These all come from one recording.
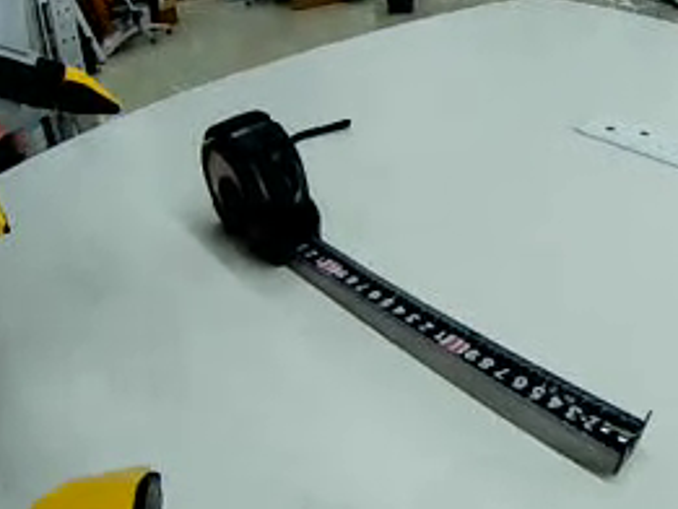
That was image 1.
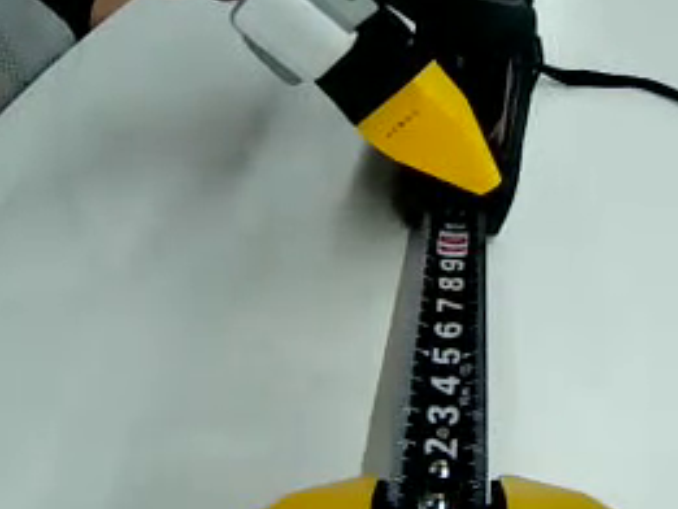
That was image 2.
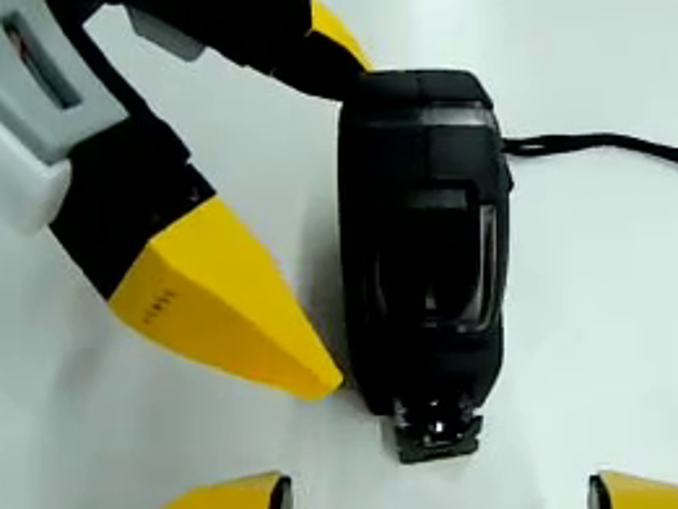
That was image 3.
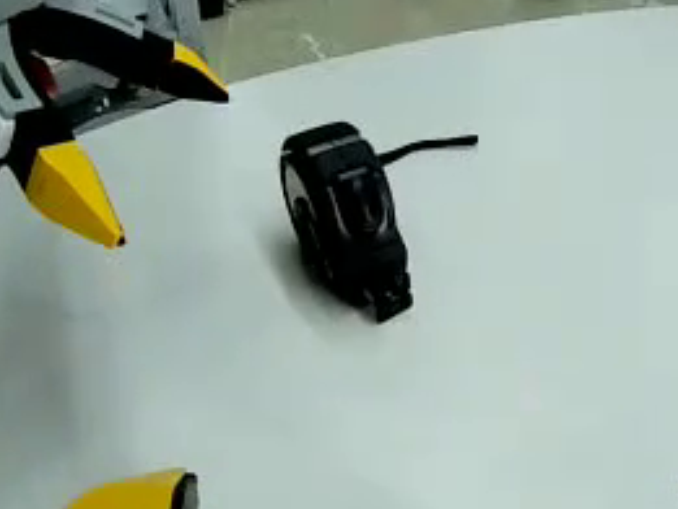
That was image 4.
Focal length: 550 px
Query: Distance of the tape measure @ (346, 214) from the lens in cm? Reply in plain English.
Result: Maybe 28.0 cm.
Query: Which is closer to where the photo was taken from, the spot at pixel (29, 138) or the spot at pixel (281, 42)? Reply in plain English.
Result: It's the spot at pixel (29, 138).
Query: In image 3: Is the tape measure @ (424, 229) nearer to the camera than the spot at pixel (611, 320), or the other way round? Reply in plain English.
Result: Closer: the tape measure @ (424, 229)
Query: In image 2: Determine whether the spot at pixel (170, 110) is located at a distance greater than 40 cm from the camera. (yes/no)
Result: no
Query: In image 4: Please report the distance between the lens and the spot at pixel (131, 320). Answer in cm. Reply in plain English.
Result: The spot at pixel (131, 320) sits about 32.4 cm away.
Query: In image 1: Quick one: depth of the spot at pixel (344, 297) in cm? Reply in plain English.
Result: Its depth is about 31.5 cm.
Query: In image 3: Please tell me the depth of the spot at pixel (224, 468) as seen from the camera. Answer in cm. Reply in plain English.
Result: I'd estimate 16.1 cm.
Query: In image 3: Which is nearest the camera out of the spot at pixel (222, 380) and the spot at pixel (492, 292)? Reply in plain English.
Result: That would be the spot at pixel (492, 292).
